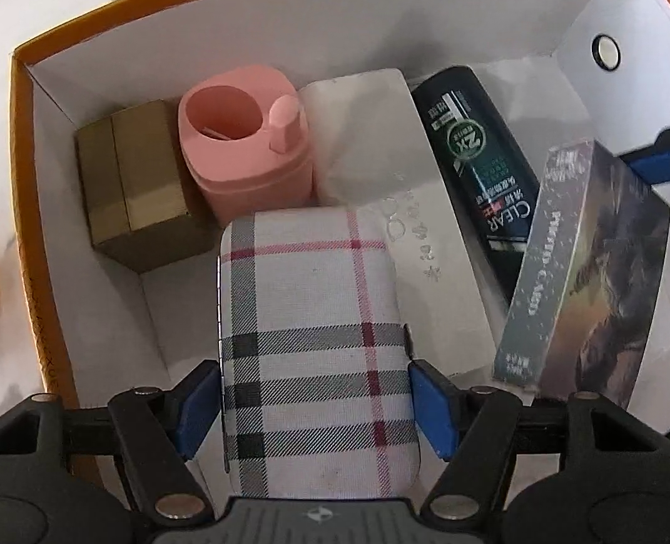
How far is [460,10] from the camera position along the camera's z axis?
19.9 cm

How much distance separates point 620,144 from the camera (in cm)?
24.7

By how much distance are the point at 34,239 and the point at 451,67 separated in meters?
0.210

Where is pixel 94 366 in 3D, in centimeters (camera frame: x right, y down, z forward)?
(-8.0, 3.2, 13.9)

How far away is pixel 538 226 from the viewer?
151 millimetres

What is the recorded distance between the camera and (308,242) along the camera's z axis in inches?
6.18

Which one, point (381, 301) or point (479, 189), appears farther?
point (479, 189)

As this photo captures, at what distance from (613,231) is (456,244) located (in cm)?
8.1

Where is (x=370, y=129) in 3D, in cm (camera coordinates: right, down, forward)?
(1.8, -6.9, 22.0)

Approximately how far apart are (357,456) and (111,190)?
0.140 m

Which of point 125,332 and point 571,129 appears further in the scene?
point 571,129

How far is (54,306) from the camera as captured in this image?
124 mm

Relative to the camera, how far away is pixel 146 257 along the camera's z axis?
206 mm

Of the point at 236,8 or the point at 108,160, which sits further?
the point at 108,160

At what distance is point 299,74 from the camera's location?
215 millimetres

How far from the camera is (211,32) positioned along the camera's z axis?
0.541 feet

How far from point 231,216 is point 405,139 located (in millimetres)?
92
